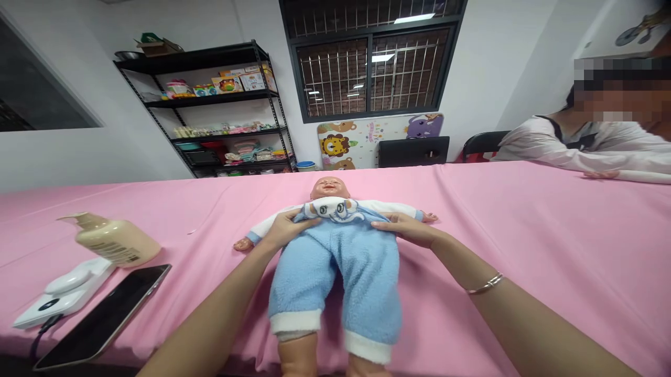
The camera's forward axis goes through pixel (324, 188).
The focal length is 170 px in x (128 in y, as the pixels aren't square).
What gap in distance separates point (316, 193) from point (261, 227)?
174 millimetres

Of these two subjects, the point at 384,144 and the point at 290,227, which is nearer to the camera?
the point at 290,227

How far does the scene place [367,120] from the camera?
2.136 metres

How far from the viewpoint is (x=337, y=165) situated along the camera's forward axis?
2.338 metres

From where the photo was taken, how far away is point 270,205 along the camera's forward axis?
0.568 m

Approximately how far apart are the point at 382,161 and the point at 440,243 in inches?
92.08

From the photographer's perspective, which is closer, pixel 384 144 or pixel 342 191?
pixel 342 191

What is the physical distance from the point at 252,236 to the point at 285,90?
2.338m

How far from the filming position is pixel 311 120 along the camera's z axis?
215.1 cm

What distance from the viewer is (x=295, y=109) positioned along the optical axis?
6.727ft

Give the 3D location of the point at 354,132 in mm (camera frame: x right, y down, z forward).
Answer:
(386, -946, 2127)

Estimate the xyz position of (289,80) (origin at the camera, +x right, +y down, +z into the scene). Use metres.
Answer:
(-0.396, -1.626, 1.910)

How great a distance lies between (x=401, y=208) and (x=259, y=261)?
0.338 metres

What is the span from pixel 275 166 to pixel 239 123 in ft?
2.704

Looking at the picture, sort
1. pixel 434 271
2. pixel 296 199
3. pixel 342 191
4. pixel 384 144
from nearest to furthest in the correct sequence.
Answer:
pixel 434 271 < pixel 342 191 < pixel 296 199 < pixel 384 144

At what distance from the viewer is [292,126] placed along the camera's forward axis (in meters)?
2.146

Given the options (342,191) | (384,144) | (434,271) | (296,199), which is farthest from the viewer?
(384,144)

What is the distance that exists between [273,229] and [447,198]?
507 mm

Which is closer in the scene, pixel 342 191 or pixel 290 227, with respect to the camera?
pixel 290 227

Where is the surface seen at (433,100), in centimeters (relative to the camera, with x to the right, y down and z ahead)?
(130.9, -138.9, 200.2)

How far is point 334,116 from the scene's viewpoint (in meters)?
2.192

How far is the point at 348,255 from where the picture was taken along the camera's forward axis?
9.72 inches

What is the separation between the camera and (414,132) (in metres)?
2.221
